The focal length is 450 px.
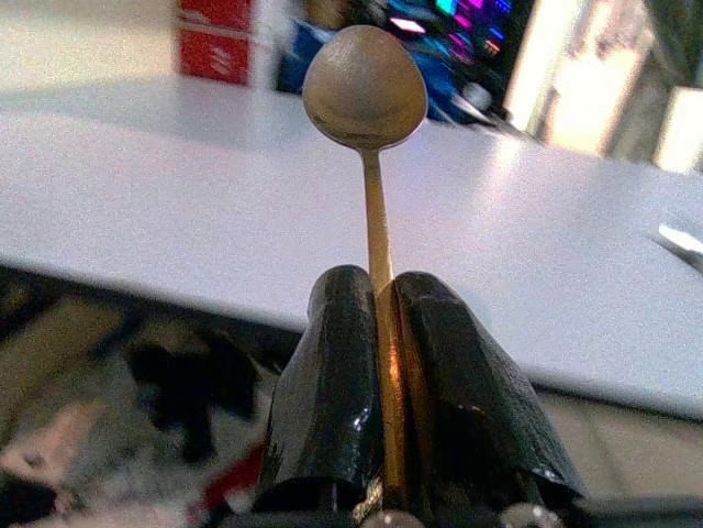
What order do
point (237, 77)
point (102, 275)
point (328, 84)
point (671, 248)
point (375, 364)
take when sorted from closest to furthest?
point (375, 364), point (328, 84), point (102, 275), point (671, 248), point (237, 77)

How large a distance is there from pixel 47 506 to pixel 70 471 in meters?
0.04

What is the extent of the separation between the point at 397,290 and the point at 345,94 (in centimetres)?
7.2

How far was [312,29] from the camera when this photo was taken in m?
0.92

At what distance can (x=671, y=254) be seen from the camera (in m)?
0.35

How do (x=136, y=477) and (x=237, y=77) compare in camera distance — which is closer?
(x=136, y=477)

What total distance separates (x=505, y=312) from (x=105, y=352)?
0.78 metres

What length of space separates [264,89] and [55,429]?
2.287ft

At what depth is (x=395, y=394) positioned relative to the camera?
7.1 cm

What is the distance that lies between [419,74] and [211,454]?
0.68 m

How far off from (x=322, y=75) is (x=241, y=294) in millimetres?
113

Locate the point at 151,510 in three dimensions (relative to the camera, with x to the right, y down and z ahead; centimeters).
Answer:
(-26.8, 33.9, 59.3)

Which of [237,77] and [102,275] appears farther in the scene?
[237,77]

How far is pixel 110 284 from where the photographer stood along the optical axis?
0.21 meters

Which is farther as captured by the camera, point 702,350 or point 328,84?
point 702,350

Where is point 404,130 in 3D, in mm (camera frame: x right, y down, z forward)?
(17, -40, 139)

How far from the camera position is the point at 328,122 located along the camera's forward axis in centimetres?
14.0

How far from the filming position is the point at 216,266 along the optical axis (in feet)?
0.75

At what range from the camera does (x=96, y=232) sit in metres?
0.24

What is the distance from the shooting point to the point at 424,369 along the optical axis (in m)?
0.07

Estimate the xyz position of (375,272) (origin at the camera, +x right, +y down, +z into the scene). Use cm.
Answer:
(0.5, 0.3, 10.1)

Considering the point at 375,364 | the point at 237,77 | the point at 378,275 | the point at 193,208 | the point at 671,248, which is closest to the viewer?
the point at 375,364

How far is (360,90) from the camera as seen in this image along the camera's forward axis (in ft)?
0.43
